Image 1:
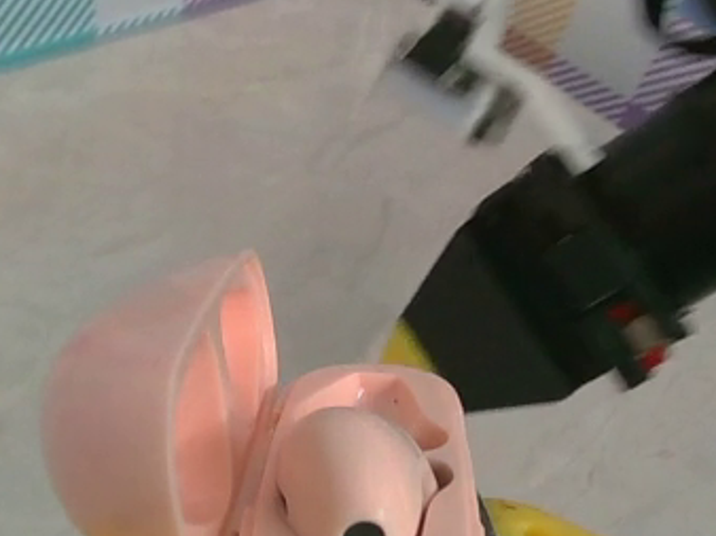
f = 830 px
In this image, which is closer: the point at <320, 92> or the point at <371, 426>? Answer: the point at <371, 426>
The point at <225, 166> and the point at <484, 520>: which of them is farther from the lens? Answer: the point at <225, 166>
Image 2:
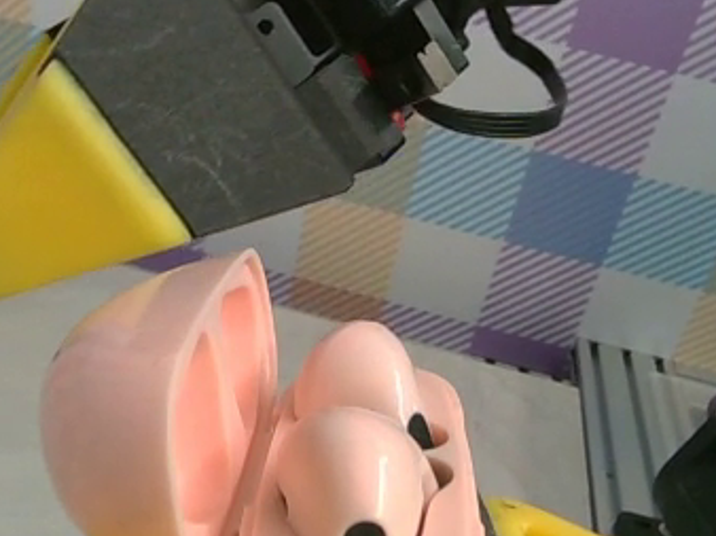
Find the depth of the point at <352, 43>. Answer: about 16.2 cm
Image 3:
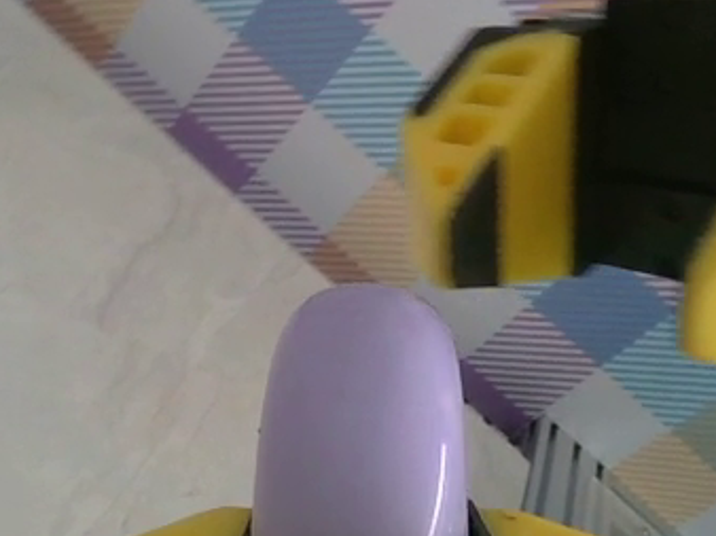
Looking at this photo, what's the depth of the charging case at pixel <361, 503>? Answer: about 7.1 cm
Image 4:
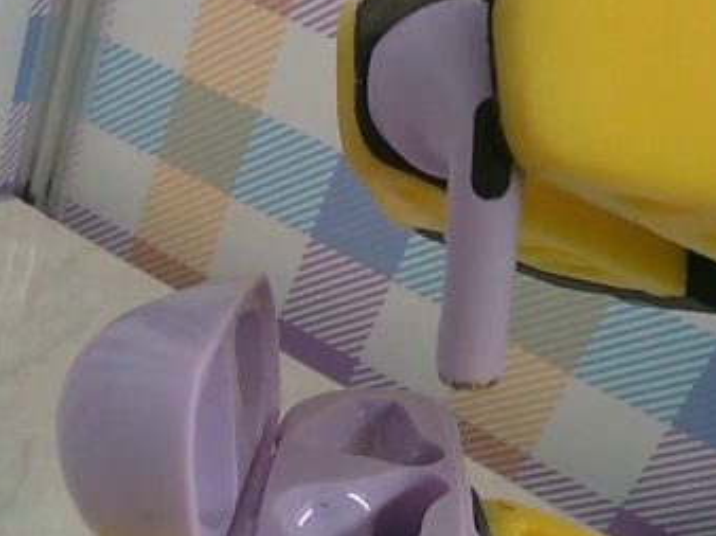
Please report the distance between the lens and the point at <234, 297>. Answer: about 8.0 cm
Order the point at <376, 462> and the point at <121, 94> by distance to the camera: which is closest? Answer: the point at <376, 462>
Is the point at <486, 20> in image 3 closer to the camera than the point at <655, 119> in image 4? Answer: no
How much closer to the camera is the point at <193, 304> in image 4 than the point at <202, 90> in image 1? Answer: 53.3 cm
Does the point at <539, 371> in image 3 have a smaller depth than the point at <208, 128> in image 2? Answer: no
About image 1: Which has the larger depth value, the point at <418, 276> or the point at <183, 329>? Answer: the point at <418, 276>
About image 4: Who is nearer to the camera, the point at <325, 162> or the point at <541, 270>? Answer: the point at <541, 270>
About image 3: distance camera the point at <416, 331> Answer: about 8.3 cm
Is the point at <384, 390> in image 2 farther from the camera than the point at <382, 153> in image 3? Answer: no
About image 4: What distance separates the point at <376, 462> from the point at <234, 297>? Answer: about 2.1 cm
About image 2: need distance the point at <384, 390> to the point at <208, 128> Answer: about 7.0 cm
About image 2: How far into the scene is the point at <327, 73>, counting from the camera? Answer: about 15.5 cm
